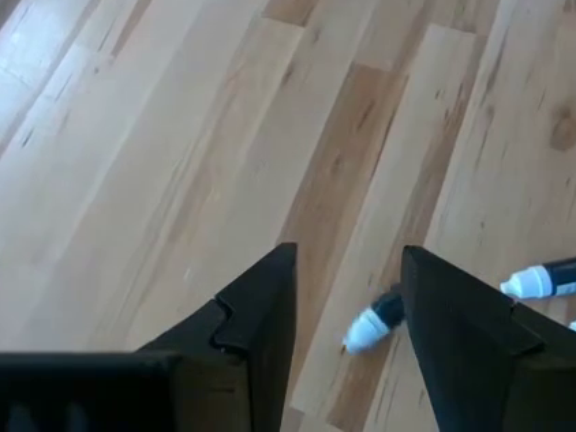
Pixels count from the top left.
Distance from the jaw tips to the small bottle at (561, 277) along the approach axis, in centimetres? 12.0 centimetres
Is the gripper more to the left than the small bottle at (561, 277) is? Yes
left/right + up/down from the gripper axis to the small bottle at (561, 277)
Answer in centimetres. Right: 12.7 centimetres, down: 7.5 centimetres
